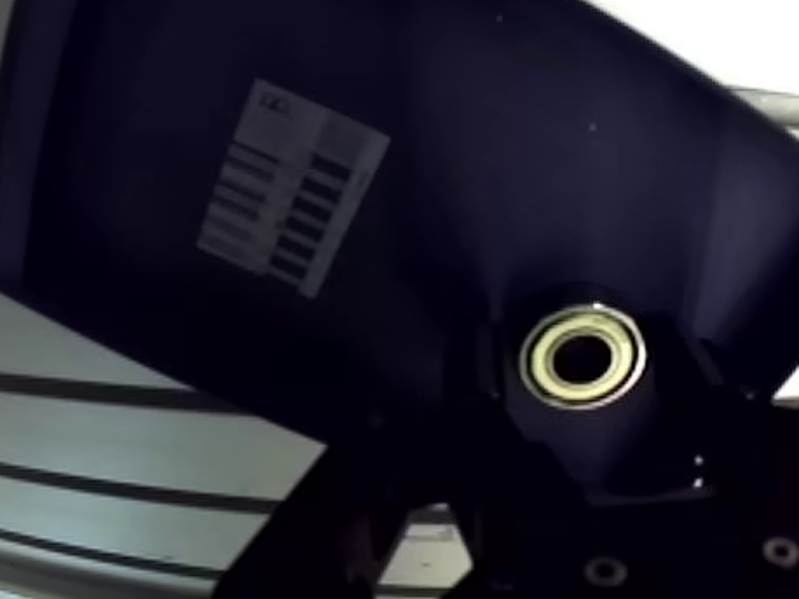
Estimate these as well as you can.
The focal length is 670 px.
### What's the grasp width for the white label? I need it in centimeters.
3.6 cm.

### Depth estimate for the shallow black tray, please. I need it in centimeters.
15.0 cm.

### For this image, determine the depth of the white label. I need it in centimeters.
16.2 cm.

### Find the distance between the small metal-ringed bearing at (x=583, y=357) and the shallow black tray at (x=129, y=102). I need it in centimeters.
13.8 cm.

